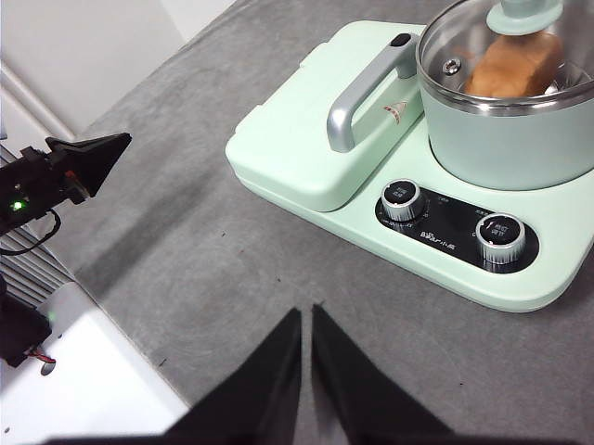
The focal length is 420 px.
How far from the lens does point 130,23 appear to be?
51.70 inches

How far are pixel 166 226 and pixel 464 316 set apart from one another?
1.243ft

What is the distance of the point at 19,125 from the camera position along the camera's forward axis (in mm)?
1188

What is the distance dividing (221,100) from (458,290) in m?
0.52

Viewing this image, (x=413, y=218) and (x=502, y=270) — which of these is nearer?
(x=502, y=270)

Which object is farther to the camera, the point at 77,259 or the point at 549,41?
the point at 77,259

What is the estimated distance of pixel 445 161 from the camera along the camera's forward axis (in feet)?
1.21

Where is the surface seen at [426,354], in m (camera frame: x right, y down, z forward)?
(0.099, 0.109, 0.342)

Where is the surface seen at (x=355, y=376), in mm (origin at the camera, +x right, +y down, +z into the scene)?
(10, 31, 83)

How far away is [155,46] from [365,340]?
1.35 meters

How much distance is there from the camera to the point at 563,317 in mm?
324

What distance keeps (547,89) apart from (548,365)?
0.20m

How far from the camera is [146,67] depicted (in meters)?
1.40

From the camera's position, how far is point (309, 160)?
400 millimetres

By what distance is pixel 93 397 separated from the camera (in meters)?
0.43

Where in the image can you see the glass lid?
[506,55]

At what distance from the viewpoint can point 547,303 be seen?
0.967ft
